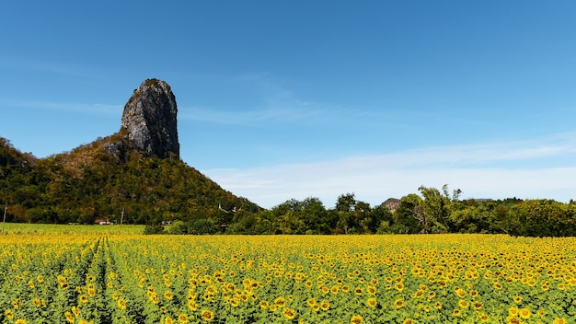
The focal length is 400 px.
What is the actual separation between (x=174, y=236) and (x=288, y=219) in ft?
68.8

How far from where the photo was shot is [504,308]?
7629mm

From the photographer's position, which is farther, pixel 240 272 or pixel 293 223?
pixel 293 223

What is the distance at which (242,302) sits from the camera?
287 inches

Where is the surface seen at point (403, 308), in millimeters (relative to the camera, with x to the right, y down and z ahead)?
(2120, 2695, 7348)

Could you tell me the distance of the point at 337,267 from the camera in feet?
40.1

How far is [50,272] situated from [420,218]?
216ft

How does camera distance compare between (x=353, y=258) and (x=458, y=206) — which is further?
(x=458, y=206)

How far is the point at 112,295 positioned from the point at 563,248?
2164 cm

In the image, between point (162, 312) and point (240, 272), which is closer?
point (162, 312)

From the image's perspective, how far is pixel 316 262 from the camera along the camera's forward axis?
44.4 ft

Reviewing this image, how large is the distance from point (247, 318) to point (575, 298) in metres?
6.41

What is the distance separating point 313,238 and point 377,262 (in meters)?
24.9

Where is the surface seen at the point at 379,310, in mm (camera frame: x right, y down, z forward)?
(1636, 2655, 7148)

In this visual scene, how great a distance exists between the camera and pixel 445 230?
66188 millimetres

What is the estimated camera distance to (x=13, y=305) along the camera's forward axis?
26.4 ft

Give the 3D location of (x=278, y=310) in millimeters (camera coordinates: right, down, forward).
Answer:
(-158, 2433, 6551)

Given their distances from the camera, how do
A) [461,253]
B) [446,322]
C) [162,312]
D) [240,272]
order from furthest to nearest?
[461,253], [240,272], [162,312], [446,322]

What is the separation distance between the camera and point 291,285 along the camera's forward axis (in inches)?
391

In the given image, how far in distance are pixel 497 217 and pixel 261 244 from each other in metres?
47.0

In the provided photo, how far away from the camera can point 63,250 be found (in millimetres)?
23719

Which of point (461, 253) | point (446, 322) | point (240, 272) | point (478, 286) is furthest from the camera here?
point (461, 253)

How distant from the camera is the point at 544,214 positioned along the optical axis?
129ft
